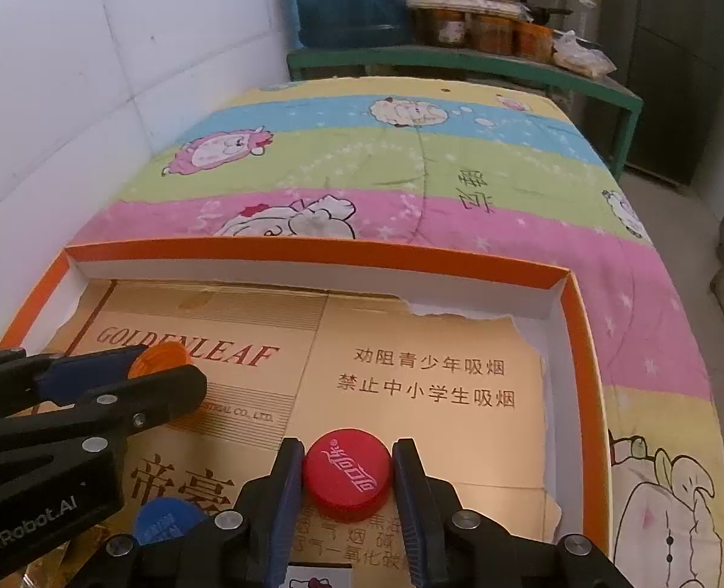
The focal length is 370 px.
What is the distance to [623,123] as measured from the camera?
642mm

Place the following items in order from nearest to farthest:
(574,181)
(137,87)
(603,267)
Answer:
(603,267) < (574,181) < (137,87)

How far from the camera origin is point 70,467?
5.3 cm

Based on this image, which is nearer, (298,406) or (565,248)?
(298,406)

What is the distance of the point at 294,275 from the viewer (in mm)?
179

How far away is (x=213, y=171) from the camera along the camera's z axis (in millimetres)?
305

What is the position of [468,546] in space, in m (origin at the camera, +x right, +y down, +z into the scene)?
(0.023, 0.051, 0.061)

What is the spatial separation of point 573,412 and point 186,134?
1.604ft

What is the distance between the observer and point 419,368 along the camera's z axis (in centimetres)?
15.0

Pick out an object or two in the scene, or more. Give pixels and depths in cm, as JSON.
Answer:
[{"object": "red bottle cap", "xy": [347, 474], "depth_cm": 10.4}, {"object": "blue cap", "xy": [165, 522], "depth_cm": 9.3}]

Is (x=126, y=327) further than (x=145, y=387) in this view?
Yes

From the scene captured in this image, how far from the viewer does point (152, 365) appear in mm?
137

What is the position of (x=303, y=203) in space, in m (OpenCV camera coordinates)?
(-0.039, -0.063, 0.247)

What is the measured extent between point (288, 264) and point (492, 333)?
100 millimetres

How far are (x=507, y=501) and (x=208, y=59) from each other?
0.623 m

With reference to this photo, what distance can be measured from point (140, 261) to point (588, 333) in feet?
0.750

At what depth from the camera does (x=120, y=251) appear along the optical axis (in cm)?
18.7

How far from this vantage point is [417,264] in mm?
162
